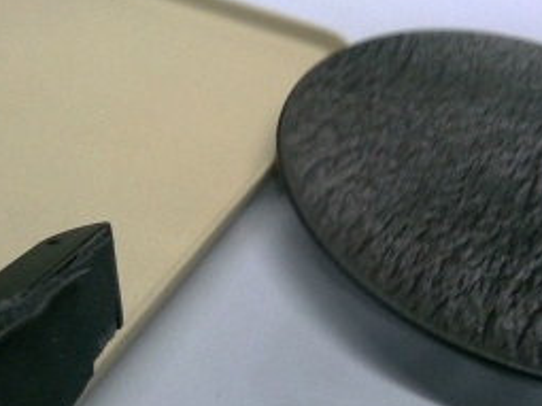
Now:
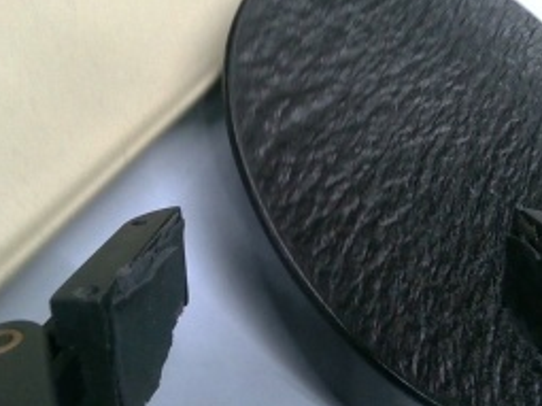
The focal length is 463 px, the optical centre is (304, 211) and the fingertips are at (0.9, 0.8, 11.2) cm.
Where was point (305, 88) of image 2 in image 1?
[345, 150]
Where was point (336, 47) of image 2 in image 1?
[367, 117]
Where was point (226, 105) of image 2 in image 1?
[282, 174]
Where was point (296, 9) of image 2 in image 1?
[329, 98]
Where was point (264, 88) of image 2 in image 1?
[312, 156]
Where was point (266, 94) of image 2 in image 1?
[314, 160]
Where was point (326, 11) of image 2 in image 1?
[354, 94]
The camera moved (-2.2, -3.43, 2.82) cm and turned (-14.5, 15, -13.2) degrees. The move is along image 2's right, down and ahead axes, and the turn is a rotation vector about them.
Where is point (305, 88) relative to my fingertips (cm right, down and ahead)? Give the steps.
In image 1: (345, 150)
Lens distortion: small
Without the rotation = (345, 150) rotated by (14.5, -15, 13.2) degrees = (250, 21)
Parallax in y = 21 − 88 = -67 px
Pixels from centre = 21 − 211 = -190 px
Depth = (focal length × move down − pixels from centre × move ahead) ÷ parallax = (463 × (-3.43) − (-190) × 2.82) ÷ (-67) = (-1588.09 − (-535.8)) ÷ (-67) = -1052.29 ÷ (-67) = 15.7 cm
Right of the camera = (x − centre x) × depth ÷ focal length = (305 − 304) × 15.7 ÷ 463 = 0.0 cm
Down from the camera = (y − centre y) × depth ÷ focal length = (88 − 211) × 15.7 ÷ 463 = -4.2 cm
From the fingertips = (right, down, depth) − fingertips = (0.0, -4.2, 15.7) − (0.9, 0.8, 11.2) = (-0.9, -5.0, 4.5) cm
If I closed now, would that point be between the fingertips? no
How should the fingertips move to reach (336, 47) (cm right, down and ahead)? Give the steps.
In image 1: (367, 117)
Lens distortion: small
Without the rotation = (367, 117) rotated by (14.5, -15, 13.2) degrees = (281, -8)
Parallax in x = 281 − 336 = -55 px
Pixels from centre = 281 − 304 = -23 px
Depth = (focal length × move right − pixels from centre × move ahead) ÷ parallax = (463 × (-2.2) − (-23) × 2.82) ÷ (-55) = (-1018.6 − (-64.86)) ÷ (-55) = -953.74 ÷ (-55) = 17.3 cm
Right of the camera = (x − centre x) × depth ÷ focal length = (336 − 304) × 17.3 ÷ 463 = 1.2 cm
Down from the camera = (y − centre y) × depth ÷ focal length = (47 − 211) × 17.3 ÷ 463 = -6.1 cm
From the fingertips = (right, down, depth) − fingertips = (1.2, -6.1, 17.3) − (0.9, 0.8, 11.2) = (0.3, -6.9, 6.1) cm
If I closed now, would that point be between the fingertips? no
